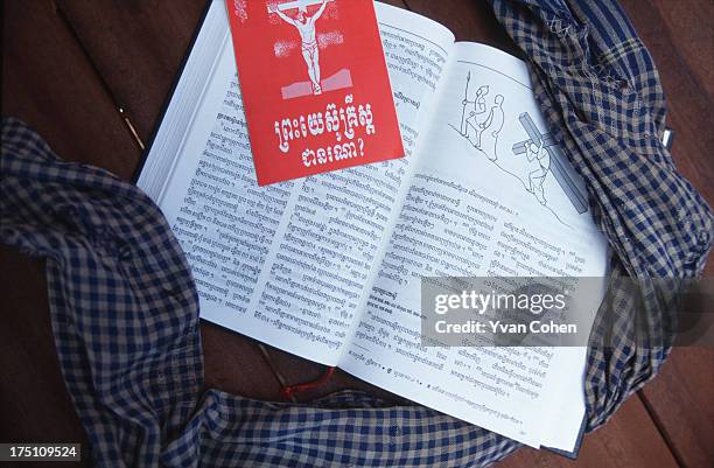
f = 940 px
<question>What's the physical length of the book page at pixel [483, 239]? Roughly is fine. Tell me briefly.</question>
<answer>My estimate is 9 in.</answer>
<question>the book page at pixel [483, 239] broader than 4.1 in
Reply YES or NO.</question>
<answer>YES.</answer>
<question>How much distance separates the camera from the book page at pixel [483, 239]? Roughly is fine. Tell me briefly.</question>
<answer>It's 22 in away.</answer>
